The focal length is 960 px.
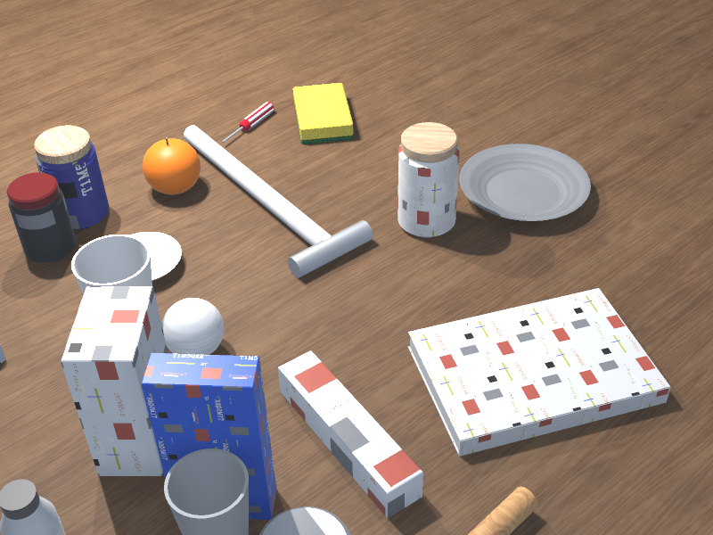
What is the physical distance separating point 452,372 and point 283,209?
33.7 centimetres

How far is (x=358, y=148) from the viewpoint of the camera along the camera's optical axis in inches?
52.83

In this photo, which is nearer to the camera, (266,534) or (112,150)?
(266,534)

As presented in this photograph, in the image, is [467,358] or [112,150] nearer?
[467,358]

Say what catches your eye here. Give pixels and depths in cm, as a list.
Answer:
- sponge (323, 113): 136.1 cm
- ball (192, 327): 100.1 cm
- box (351, 434): 91.2 cm
- jar (74, 173): 115.9 cm

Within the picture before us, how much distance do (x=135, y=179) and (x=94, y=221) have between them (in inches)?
4.26

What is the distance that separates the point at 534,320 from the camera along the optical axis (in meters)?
1.045

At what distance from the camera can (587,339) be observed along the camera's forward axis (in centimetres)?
102.2

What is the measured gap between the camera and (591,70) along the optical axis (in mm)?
1486

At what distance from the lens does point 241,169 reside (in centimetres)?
126.6

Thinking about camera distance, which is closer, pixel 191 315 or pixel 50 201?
pixel 191 315

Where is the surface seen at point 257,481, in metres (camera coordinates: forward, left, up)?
(0.850, 0.088, -0.190)

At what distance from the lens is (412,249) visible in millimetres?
1176

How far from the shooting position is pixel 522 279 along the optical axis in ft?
3.708

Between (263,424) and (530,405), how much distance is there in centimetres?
28.6

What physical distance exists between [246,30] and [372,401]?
842mm

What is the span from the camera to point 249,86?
4.834 ft

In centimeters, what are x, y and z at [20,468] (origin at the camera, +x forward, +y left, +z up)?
(94.0, 33.0, -19.7)
